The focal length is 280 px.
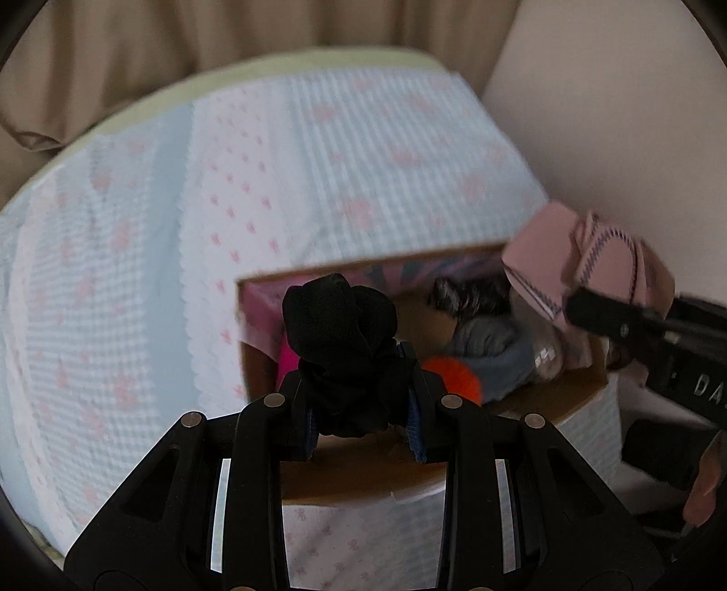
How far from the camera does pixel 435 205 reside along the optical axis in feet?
1.088

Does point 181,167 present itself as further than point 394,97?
No

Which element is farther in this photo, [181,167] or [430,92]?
[430,92]

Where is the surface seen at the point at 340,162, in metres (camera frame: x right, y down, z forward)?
(-0.028, -0.170, 0.348)

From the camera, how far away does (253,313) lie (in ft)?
0.607

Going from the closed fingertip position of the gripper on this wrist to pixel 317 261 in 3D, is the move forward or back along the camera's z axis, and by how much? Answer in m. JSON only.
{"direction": "forward", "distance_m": 0.159}

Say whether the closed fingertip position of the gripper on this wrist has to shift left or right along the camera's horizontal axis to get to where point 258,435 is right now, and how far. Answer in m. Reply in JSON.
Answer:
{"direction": "left", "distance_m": 0.027}

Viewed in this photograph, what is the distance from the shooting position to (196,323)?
25.3 cm

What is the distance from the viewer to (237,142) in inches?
13.91

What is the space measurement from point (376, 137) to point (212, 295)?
1.034ft

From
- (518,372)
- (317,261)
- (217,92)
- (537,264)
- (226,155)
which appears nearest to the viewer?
(537,264)

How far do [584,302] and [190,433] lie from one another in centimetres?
14.0

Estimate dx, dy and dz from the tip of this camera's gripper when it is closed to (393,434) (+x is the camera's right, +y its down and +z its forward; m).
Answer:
(0.029, 0.099, 0.097)

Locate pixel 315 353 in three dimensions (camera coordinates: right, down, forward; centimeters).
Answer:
(-1.5, 2.1, 8.7)

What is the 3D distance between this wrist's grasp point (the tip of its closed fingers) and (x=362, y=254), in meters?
0.181

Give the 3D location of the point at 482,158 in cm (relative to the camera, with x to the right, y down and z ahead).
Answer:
(19.5, -20.9, 38.3)

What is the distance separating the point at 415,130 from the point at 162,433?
0.536 metres

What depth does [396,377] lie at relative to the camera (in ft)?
0.306

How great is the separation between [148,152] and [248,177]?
248 mm

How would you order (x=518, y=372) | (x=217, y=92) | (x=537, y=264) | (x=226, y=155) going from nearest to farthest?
(x=537, y=264) → (x=518, y=372) → (x=226, y=155) → (x=217, y=92)

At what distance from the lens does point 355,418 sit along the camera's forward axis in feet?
0.296

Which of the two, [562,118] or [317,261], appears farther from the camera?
[562,118]

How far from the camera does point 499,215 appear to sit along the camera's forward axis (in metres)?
0.337

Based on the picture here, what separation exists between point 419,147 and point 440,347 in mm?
296

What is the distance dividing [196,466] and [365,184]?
0.339m

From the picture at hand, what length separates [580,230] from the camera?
9.0cm

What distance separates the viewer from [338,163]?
1.138ft
